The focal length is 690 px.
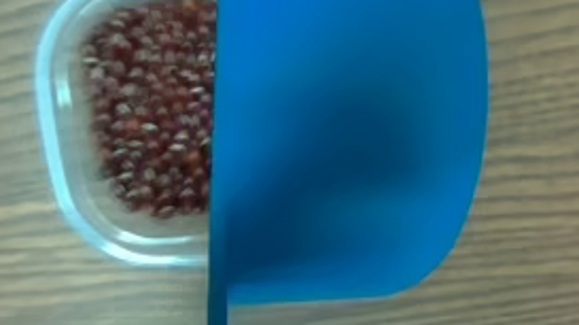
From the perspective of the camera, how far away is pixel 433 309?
0.348 meters

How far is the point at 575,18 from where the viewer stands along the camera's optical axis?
332mm

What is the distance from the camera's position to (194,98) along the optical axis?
28.8 cm

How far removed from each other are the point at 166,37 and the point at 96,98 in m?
0.038

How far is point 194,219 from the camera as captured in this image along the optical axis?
285mm

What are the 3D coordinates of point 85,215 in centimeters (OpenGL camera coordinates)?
(-7.7, -2.0, -25.6)

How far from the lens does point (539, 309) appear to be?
1.154 ft

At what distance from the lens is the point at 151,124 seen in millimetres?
283

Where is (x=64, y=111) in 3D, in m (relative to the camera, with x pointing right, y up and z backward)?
(-0.085, 0.019, -0.254)

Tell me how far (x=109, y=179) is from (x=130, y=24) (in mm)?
64

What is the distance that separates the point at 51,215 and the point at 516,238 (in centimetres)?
22.7

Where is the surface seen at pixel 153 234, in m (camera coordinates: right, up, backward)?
(-0.055, -0.029, -0.275)

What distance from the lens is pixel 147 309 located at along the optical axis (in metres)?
0.338

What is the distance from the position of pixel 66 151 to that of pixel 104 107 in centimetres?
3.1

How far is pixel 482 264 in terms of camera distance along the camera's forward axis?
346 millimetres

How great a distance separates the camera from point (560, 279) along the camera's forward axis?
350mm

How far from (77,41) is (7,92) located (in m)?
0.082
